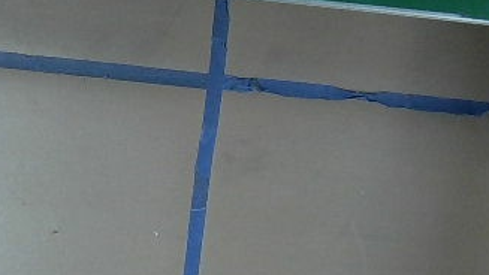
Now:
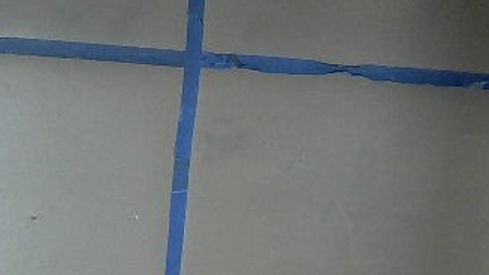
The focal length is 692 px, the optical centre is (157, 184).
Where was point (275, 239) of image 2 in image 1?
[290, 259]
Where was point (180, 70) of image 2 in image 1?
[202, 92]
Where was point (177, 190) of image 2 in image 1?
[196, 208]
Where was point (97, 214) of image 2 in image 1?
[118, 229]
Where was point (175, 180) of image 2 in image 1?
[195, 198]
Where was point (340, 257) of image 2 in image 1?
out of view
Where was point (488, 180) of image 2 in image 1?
out of view
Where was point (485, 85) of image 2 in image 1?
out of view
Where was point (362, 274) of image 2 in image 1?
out of view
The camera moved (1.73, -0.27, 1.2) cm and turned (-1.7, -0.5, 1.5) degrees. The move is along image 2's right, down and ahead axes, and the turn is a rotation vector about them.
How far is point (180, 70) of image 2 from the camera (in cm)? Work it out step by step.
Same point in image 1: (202, 92)
Lens distortion: small
Corrected for the turn = (202, 92) rotated by (1.7, 0.5, -1.5) degrees = (206, 70)
Disparity in x = 206 - 180 = 26 px
Pixels from centre = 206 - 157 = 49 px
Depth = (focal length * move right - pixels from centre * move ahead) / disparity = (692 * 1.73 - 49 * 1.2) / 26 = (1197.16 - 58.8) / 26 = 1138.36 / 26 = 43.8 cm
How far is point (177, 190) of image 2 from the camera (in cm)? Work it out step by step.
Same point in image 1: (196, 208)
Lens distortion: small
Corrected for the turn = (196, 208) rotated by (1.7, 0.5, -1.5) degrees = (202, 186)
Disparity in x = 202 - 177 = 25 px
Pixels from centre = 202 - 157 = 45 px
Depth = (focal length * move right - pixels from centre * move ahead) / disparity = (692 * 1.73 - 45 * 1.2) / 25 = (1197.16 - 54) / 25 = 1143.16 / 25 = 45.7 cm
